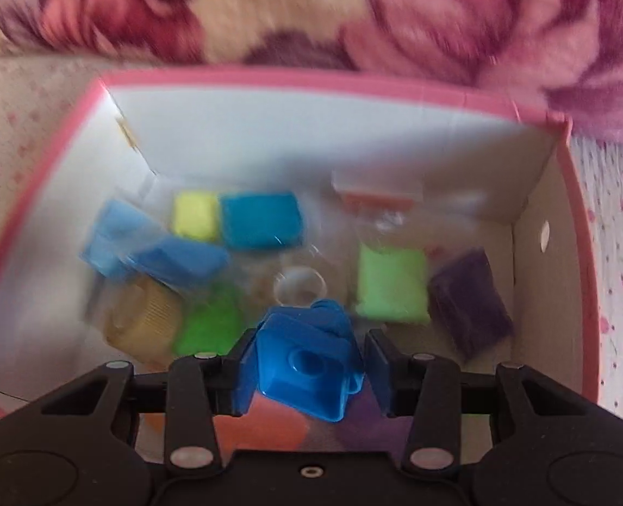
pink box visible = 1
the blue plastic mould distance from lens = 5 inches
